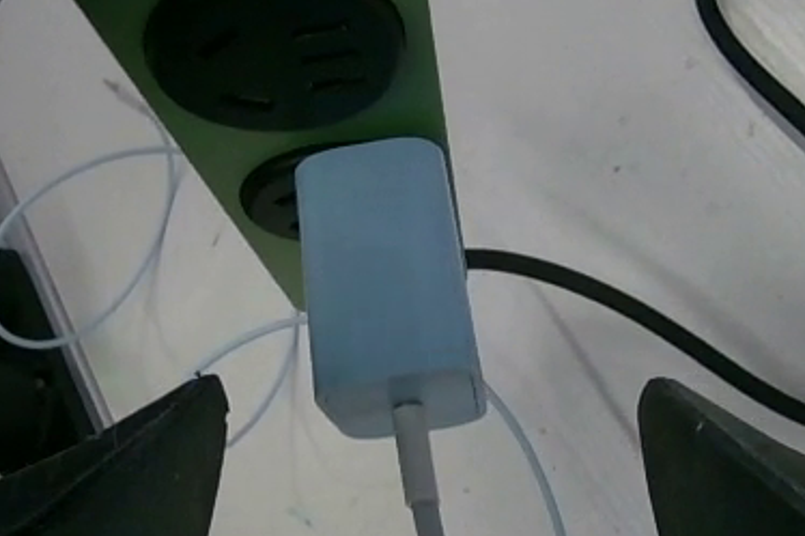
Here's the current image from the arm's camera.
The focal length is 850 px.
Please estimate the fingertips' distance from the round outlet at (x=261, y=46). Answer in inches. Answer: 2.6
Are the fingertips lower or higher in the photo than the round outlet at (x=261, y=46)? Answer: lower
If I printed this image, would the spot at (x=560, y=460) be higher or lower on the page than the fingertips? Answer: lower
